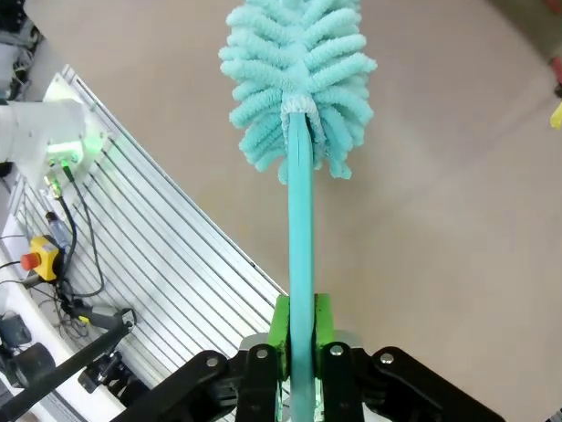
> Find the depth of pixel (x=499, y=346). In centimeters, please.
32.3 cm
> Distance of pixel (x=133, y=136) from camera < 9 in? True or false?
false
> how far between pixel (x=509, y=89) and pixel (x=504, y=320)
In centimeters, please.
26.6 cm
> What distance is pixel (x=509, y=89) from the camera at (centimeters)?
27.8 cm
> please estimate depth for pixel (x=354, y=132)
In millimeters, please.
136 mm
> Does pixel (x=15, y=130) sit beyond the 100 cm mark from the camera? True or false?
false
